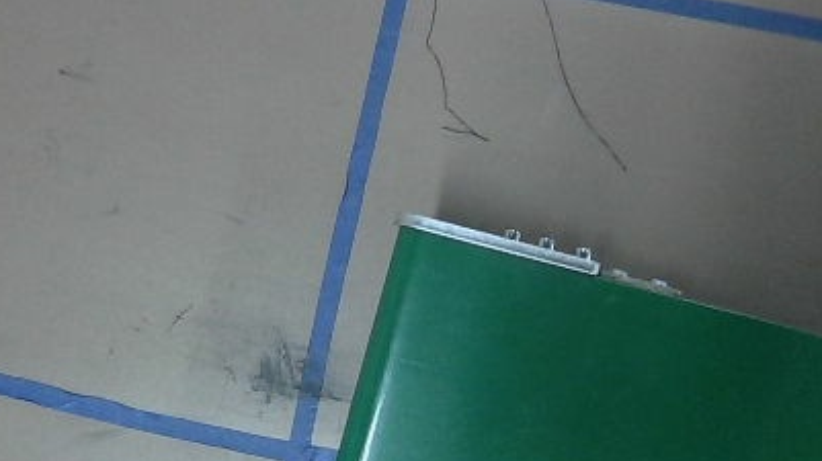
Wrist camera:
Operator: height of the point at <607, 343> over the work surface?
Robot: About 2.7 inches.
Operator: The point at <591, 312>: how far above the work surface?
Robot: About 2.7 inches.
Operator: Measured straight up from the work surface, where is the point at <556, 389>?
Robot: About 2.7 inches.
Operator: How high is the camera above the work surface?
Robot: About 17.6 inches.
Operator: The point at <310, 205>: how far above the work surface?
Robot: About 0.0 inches.
